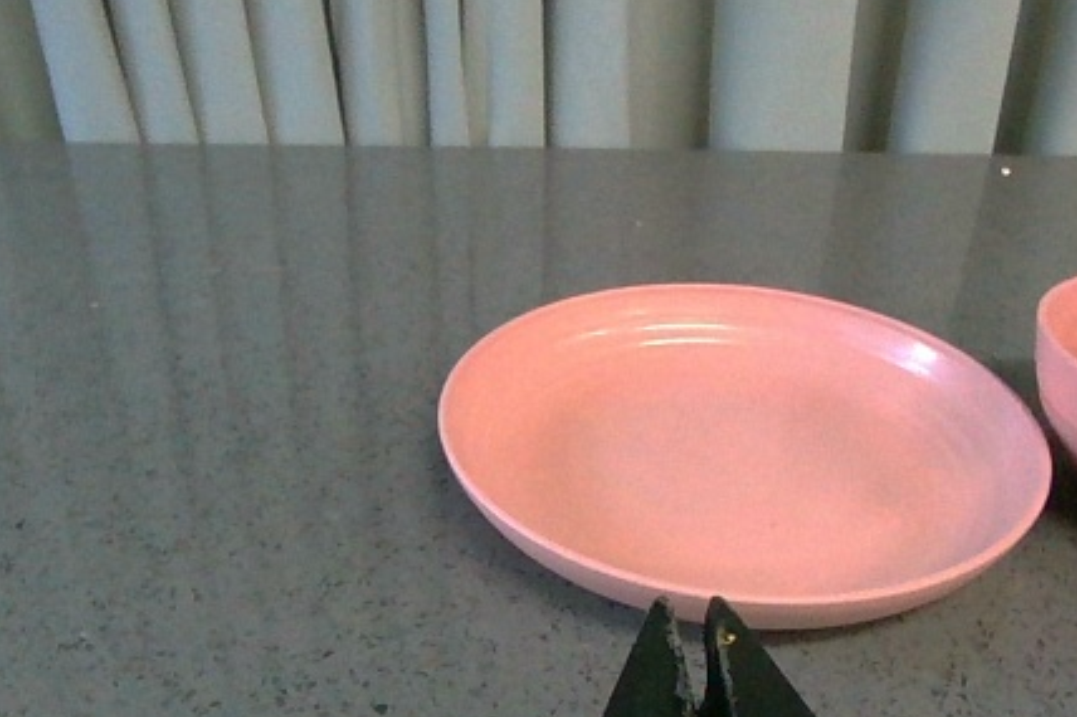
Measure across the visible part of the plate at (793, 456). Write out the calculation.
Actual size ≈ 18.6 cm
Edge pixels: (442, 425), (1048, 486)
Apparent size = √((1048 - 442)² + (486 - 425)²) = 609 px
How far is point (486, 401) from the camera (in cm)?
35.2
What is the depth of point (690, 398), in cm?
38.0
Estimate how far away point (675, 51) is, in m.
0.72
